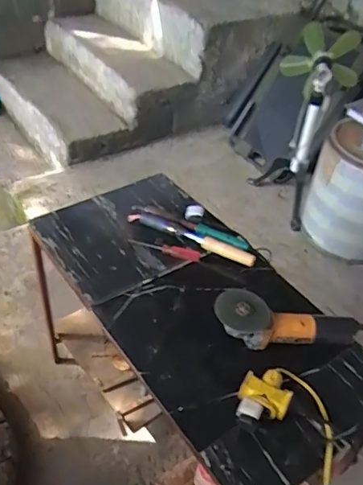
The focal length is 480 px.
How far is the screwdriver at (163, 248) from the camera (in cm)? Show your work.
Edges: (128, 240), (201, 257)
True size parallel to the image plane ≈ 17.3 cm
Apparent size = sqrt((201 - 128)^2 + (257 - 240)^2) = 75 px
Distance = focal length * true size / apparent size = 480 * 17.3 / 75 = 110.7 cm
